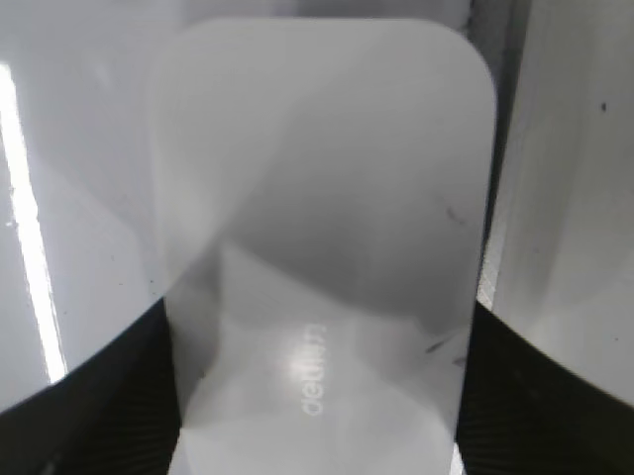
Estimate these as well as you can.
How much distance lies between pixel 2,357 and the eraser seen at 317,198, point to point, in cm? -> 13.9 cm.
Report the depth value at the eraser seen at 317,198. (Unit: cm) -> 8.6 cm.
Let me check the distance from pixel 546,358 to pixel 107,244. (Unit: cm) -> 11.9 cm.
